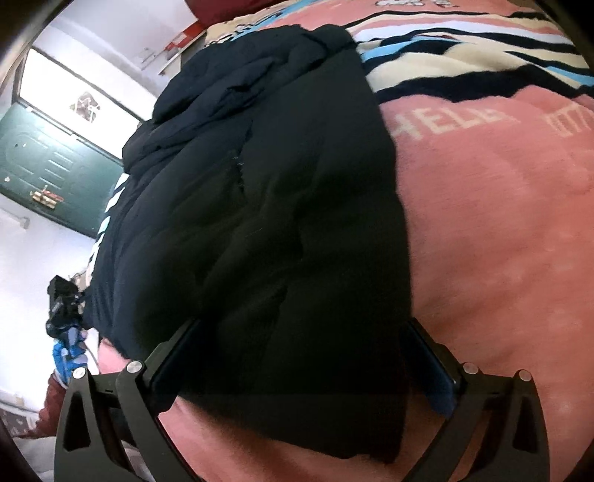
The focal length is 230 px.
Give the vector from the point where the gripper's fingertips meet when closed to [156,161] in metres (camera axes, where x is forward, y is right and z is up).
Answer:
(0.128, -0.207, 0.166)

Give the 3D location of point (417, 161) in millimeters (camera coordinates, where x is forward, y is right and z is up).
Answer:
(94, 56, 44)

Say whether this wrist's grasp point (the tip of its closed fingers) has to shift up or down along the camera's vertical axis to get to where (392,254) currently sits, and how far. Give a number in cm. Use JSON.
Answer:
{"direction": "up", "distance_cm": 3.6}

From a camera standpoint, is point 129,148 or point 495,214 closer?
point 495,214

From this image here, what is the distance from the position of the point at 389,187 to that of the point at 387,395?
3.53 inches

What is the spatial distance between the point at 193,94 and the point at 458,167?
275 millimetres

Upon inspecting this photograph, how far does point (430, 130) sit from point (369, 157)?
4.0 centimetres

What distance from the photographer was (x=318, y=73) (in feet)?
0.53

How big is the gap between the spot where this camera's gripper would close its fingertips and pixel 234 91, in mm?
225

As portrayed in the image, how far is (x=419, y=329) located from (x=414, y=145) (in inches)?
3.42

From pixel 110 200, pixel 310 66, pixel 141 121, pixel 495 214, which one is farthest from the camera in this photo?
pixel 141 121

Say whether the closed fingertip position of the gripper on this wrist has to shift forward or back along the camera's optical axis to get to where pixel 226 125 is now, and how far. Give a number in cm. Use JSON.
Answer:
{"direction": "forward", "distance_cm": 6.8}

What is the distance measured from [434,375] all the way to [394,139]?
0.11m

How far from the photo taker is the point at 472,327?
7.1cm

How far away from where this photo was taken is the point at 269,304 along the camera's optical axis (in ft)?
0.31

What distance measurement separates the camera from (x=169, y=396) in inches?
2.49

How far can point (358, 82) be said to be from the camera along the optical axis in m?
0.13

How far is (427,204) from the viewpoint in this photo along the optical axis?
3.47 inches

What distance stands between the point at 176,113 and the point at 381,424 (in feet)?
1.15

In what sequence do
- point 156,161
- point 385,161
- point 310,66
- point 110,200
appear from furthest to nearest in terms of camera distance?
point 110,200 → point 156,161 → point 310,66 → point 385,161

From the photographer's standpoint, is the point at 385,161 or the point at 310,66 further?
the point at 310,66

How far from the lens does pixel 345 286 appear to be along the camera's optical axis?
8.7cm

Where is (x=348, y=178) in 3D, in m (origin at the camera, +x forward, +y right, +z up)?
(0.102, 0.022, 0.035)

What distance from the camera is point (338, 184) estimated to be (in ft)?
0.34

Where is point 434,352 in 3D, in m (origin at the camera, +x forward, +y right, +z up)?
(0.066, 0.047, -0.035)

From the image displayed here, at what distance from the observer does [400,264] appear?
87 mm

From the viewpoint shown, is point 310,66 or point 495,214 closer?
point 495,214
